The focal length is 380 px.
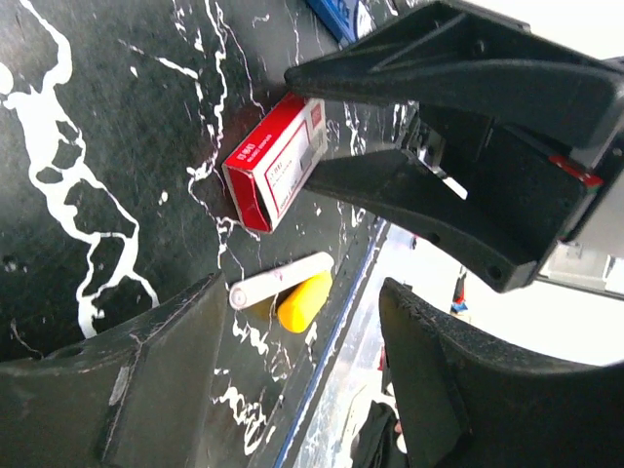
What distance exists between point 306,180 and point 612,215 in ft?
0.43

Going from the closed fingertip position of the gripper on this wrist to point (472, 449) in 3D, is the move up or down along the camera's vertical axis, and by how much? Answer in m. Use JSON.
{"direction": "down", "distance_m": 0.020}

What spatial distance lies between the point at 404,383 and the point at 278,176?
9.6 cm

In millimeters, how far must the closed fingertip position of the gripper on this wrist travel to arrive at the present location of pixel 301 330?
96

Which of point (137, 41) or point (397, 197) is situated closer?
point (137, 41)

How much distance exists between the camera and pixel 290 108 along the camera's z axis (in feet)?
0.57

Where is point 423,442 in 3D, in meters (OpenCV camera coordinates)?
(0.028, 0.049, 0.091)

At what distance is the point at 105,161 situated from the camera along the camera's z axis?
10.4cm

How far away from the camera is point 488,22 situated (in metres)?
0.15

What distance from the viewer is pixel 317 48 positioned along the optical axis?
205 mm

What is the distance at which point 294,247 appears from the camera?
24.2cm

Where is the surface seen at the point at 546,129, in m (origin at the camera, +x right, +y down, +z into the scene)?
(0.081, -0.036, 0.127)

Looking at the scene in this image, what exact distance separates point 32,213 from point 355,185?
0.14 m

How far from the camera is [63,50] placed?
8.7 cm

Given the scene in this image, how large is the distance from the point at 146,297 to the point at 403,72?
0.13 m

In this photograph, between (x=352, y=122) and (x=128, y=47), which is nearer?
(x=128, y=47)

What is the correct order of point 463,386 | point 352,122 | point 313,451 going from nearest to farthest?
point 463,386
point 352,122
point 313,451

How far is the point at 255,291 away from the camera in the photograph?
18.9cm

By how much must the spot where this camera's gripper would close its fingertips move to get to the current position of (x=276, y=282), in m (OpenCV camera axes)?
(-0.013, 0.006, 0.057)

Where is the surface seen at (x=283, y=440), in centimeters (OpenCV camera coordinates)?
(-1.8, 17.3, 32.2)

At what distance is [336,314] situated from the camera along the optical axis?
0.39 m

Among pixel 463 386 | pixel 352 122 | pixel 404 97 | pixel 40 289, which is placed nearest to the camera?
pixel 463 386

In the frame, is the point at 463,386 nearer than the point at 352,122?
Yes

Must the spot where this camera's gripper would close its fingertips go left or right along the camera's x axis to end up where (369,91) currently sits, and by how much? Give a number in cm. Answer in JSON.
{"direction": "right", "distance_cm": 2.7}

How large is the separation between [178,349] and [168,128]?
7.0 cm

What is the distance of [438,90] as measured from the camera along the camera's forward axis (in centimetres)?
14.1

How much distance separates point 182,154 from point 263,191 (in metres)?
0.04
